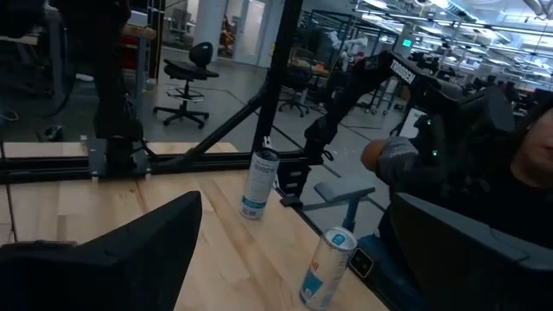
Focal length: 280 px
How far in front of the end effector tip, along its axis, is the blue-and-silver can at pixel (337, 245)? A rough figure will do.
10 in
State the up/down offset of the blue-and-silver can at pixel (337, 245) from the gripper's pointing line in the tool frame. A rough figure will do.
Down by 8 in
What's the sideways correction so the jaws line up with the blue-and-silver can at pixel (337, 245)? A rough figure will do.
Right by 3 in
